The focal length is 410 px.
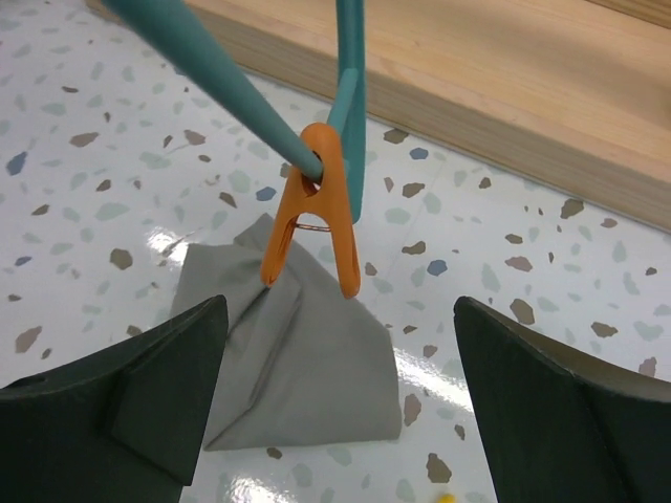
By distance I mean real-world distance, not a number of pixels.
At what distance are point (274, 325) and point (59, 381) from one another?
0.663 feet

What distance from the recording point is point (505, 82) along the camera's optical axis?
37.0 cm

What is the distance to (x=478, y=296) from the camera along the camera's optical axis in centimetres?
30.9

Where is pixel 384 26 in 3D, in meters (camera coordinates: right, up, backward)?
(0.038, 0.217, -0.384)

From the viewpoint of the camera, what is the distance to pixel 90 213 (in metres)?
0.314

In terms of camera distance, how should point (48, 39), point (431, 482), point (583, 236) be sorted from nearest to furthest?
point (431, 482) → point (583, 236) → point (48, 39)

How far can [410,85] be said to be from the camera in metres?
0.306

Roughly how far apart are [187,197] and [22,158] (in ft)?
0.453

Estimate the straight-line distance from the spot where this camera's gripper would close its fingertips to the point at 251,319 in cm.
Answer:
14.4

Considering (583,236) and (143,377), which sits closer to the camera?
(143,377)

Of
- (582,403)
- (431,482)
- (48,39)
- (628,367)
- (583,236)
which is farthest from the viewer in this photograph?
(48,39)

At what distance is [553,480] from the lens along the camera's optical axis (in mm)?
80

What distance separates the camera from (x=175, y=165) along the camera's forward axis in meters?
0.331

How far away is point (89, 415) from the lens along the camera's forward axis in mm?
69

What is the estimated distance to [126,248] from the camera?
1.005 ft

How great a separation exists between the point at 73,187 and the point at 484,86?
0.355 metres

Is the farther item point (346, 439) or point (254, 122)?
point (346, 439)

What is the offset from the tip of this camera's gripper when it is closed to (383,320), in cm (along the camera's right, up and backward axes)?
(3.0, -2.7, -15.0)

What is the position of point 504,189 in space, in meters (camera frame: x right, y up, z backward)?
(0.133, 0.057, -0.340)

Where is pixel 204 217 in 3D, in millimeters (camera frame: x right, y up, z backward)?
(-107, 31, -318)

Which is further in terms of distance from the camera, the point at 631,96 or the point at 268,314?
the point at 631,96

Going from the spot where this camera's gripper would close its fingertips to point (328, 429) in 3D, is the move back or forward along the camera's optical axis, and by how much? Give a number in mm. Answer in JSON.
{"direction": "forward", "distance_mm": 123}

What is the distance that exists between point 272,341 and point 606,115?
34.7cm

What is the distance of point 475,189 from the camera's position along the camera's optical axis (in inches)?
13.33

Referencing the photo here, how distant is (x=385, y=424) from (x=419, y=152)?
0.216 metres

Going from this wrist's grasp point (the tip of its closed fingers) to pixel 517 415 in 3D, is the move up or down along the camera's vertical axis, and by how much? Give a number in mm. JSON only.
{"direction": "down", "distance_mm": 19}

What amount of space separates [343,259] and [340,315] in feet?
0.512
